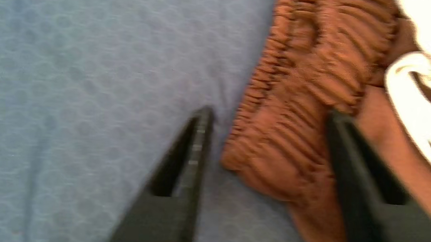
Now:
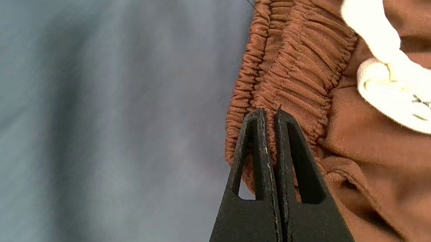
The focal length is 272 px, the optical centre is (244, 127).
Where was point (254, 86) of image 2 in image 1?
moved
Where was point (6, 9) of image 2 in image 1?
out of view
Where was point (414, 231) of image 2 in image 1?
out of view
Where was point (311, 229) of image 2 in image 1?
on the gripper
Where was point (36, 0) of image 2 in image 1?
out of view
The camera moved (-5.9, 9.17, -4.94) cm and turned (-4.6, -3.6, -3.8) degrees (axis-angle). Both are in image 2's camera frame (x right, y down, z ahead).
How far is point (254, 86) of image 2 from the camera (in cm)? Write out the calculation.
In image 1: it moved, so can't triangulate
Depth by eye ≈ 14.5 cm
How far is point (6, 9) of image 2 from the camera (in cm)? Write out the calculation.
In image 1: out of view, so can't triangulate
Depth by eye ≈ 12.7 cm
